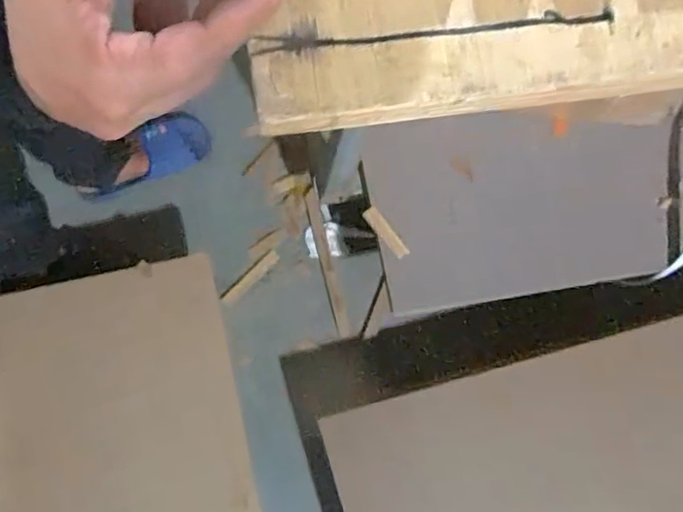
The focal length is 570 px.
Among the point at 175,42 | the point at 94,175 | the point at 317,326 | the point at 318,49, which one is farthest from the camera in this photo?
the point at 317,326

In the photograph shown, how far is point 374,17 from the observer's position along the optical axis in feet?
0.76

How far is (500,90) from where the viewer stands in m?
0.23

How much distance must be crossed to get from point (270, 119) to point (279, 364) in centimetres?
81.8

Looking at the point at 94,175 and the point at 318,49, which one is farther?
the point at 94,175

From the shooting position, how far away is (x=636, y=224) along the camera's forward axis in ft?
3.22

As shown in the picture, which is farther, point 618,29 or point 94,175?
point 94,175

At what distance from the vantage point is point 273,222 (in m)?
1.05

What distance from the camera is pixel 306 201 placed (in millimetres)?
1050

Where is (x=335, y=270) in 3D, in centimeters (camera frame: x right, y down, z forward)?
(-1.5, 2.7, 103.5)

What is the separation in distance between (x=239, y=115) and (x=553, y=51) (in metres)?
0.89

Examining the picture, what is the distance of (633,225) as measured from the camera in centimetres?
98.0

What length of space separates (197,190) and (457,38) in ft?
2.85

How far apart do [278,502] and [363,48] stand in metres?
0.85

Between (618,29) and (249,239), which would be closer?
(618,29)

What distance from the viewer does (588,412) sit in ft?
4.16

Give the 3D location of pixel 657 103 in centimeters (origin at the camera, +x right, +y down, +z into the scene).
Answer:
(47.4, -23.1, 97.2)

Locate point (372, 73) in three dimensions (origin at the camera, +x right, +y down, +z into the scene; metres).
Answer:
(0.011, -0.070, 0.226)

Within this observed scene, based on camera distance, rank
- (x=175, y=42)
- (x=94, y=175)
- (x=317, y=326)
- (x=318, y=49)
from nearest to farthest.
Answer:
(x=175, y=42)
(x=318, y=49)
(x=94, y=175)
(x=317, y=326)

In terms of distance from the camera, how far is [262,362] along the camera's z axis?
0.99 m

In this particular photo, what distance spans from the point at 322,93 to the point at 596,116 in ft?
2.86

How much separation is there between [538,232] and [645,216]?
161 mm

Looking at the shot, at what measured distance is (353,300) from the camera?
40.37 inches
